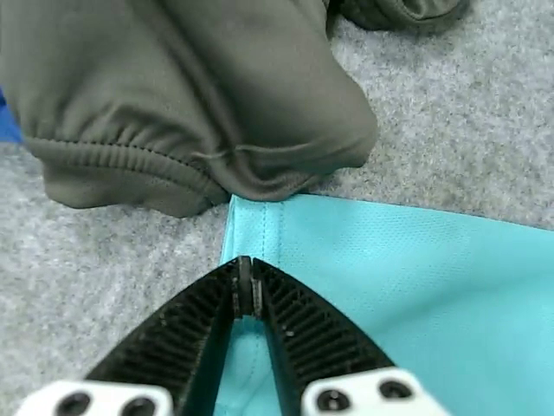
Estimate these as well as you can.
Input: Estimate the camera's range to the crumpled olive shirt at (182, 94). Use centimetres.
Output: 12.1
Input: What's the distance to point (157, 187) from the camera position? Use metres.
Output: 0.136
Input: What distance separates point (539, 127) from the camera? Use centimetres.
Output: 17.4
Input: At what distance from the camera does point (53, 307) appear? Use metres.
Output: 0.144
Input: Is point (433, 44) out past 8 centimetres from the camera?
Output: Yes.
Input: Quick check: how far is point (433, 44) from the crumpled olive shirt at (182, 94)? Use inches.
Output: 4.8
